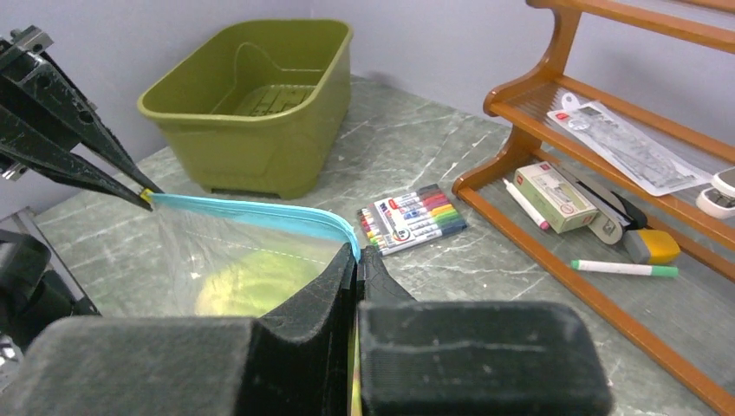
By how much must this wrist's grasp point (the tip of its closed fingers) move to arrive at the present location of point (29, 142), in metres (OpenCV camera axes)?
(-0.210, -0.058, 0.083)

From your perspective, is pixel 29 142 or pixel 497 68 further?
pixel 497 68

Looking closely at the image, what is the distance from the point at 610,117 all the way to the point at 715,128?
0.156m

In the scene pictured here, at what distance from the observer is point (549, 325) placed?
3.4 cm

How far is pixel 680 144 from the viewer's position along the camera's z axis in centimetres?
42.6

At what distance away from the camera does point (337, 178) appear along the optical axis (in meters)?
0.658

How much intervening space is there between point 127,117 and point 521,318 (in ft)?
2.762

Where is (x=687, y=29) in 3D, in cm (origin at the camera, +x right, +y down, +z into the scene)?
(26.9, -15.2, 31.9)

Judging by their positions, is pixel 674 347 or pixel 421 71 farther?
pixel 421 71

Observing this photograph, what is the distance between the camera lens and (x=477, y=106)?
76.2 cm

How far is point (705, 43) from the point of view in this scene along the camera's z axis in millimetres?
313

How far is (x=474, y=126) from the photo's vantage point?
74.4cm

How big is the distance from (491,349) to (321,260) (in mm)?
166

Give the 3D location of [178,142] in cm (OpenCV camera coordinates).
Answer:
(-27.6, -9.0, 52.9)

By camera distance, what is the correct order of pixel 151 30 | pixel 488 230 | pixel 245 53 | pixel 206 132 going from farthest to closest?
1. pixel 245 53
2. pixel 151 30
3. pixel 488 230
4. pixel 206 132

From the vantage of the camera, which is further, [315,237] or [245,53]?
[245,53]

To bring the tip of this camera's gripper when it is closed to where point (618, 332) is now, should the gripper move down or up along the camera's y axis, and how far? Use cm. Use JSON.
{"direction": "down", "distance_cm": 12.8}

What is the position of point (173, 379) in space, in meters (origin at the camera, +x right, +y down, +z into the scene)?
(-0.017, 0.015, 0.032)

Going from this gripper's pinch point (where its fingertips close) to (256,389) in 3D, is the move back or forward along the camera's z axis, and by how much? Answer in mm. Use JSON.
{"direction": "back", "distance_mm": 114}

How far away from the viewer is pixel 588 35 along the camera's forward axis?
1.784 ft

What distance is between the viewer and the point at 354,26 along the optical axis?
2.846ft

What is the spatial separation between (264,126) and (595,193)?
0.472m

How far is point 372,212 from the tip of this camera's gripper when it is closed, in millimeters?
426

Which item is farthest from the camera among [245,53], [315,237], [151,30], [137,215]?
[245,53]

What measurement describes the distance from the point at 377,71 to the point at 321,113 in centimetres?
36.7

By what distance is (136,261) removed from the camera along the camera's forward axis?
55.1 cm

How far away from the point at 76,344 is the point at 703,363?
55.1 cm
